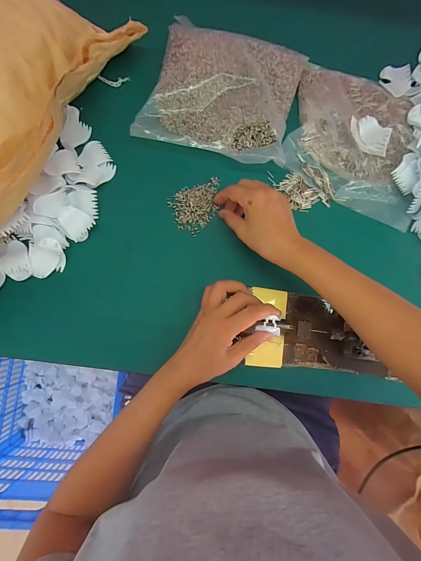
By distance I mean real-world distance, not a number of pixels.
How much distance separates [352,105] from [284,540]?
56.3 cm

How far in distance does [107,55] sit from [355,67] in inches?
25.20

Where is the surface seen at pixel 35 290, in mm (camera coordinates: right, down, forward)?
(-243, 13, 363)

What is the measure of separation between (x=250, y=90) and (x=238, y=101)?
0.03 meters

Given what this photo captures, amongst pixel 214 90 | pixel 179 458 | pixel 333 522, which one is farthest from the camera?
pixel 214 90

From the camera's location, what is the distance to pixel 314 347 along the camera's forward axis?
1.211 ft

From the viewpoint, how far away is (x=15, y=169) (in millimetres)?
294

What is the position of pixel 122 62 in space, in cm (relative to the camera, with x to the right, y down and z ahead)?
(-14.2, -35.2, 42.2)

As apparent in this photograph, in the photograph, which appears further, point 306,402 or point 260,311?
point 306,402

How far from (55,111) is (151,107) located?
126 millimetres

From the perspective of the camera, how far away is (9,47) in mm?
314

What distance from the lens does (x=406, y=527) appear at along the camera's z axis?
46.9 cm

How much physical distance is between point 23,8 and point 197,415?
23.55 inches

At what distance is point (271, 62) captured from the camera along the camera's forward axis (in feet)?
1.32

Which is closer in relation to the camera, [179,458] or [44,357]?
[179,458]

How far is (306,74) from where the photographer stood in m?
0.43

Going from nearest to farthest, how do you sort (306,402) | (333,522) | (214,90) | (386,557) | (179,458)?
(386,557)
(333,522)
(179,458)
(214,90)
(306,402)

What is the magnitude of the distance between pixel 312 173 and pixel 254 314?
25.9 centimetres

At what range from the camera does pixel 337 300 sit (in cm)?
29.1

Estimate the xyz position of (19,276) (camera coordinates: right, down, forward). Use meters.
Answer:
(-0.260, -0.006, 0.358)

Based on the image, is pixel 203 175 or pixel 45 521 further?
pixel 203 175

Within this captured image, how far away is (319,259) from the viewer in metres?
0.31

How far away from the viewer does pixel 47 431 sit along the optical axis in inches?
37.63
